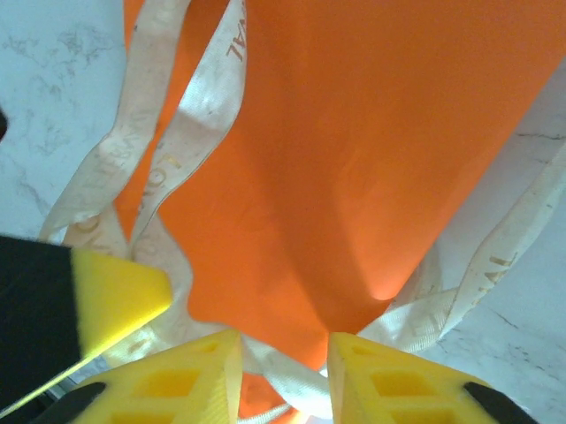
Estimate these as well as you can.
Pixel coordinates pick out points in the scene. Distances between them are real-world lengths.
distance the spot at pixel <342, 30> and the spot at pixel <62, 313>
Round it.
distance from the spot at pixel <342, 30> to the spot at pixel <62, 313> is roughly 15 cm
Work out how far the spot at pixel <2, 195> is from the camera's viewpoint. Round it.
The range from the camera to the spot at pixel <2, 195> is 46 cm.
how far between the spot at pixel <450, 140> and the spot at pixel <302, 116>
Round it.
Going straight from the spot at pixel <450, 140> to the spot at pixel <302, 116> covers 7 cm.
